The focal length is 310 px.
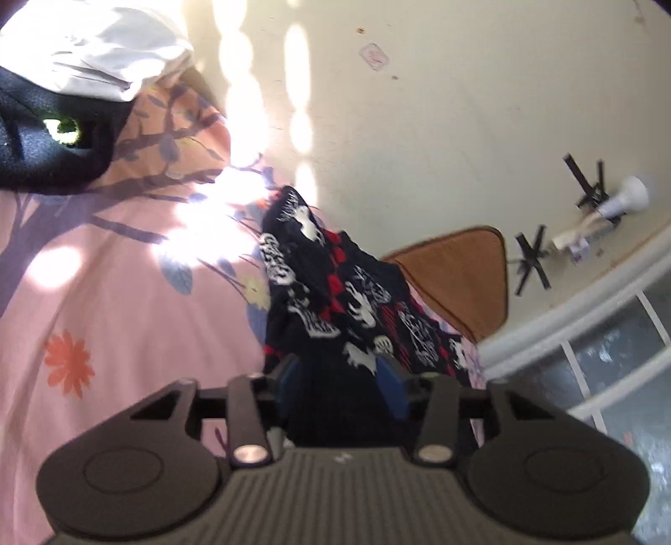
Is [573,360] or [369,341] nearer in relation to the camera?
[369,341]

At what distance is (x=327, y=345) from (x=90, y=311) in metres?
0.197

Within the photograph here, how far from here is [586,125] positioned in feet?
1.132

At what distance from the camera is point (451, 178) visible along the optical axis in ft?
1.408

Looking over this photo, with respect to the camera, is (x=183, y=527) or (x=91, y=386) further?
(x=91, y=386)

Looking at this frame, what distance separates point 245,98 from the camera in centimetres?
32.7

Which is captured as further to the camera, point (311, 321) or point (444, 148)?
point (444, 148)

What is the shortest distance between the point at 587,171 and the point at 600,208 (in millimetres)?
73

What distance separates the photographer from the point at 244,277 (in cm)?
24.8

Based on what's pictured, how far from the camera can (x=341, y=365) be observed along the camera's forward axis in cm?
27.5

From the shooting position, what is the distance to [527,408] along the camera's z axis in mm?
74

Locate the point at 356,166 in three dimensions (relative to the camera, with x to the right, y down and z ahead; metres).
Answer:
(0.019, -0.167, 0.411)

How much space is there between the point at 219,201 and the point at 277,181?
133mm

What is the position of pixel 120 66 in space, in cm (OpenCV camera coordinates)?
(-14.2, -14.2, 12.2)

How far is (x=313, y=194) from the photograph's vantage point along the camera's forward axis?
439 millimetres

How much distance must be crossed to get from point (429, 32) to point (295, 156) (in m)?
0.245

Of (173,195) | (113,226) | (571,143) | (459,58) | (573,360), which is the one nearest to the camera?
(113,226)

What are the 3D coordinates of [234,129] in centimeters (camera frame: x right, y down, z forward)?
(-13.9, -20.1, 34.7)

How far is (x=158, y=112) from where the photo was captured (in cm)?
25.7

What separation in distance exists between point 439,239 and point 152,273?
1.465 ft

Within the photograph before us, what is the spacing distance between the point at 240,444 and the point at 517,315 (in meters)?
0.796

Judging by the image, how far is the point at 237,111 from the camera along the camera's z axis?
33.7cm

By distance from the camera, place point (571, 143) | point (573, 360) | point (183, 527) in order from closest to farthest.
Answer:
point (183, 527)
point (571, 143)
point (573, 360)
